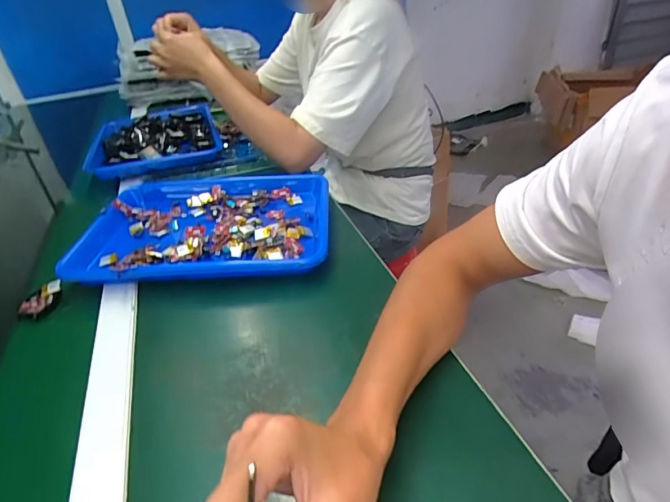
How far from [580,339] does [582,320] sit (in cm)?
5.5

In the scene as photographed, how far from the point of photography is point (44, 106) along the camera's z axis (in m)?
1.62

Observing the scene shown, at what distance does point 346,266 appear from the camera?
548 millimetres

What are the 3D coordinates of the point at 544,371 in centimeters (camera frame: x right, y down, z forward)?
(59.1, 34.0, 122.2)

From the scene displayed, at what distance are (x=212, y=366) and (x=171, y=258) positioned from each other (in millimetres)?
192

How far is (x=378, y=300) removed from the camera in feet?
1.61

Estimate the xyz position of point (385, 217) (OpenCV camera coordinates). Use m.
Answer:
(0.112, -0.073, 0.950)

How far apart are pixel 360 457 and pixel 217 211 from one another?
46.2 centimetres

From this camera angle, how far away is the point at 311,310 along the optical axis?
49.3 centimetres

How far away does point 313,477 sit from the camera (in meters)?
0.24

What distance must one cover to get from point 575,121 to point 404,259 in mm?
1441

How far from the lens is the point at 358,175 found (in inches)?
38.53

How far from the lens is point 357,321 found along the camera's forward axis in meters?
0.47

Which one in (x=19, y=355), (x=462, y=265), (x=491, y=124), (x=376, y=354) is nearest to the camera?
(x=376, y=354)

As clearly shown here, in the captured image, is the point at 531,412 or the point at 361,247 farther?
the point at 531,412

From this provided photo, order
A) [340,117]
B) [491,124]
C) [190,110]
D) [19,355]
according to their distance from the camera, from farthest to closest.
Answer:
[491,124] → [190,110] → [340,117] → [19,355]

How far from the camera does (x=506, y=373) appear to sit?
50.30 inches

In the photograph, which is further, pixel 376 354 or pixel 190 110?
pixel 190 110

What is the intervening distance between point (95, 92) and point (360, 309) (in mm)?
1459

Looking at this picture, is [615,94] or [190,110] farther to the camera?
[615,94]

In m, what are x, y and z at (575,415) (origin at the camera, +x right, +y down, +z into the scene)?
(0.618, 0.424, 1.113)

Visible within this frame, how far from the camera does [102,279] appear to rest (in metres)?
0.52

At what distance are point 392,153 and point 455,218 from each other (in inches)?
42.63
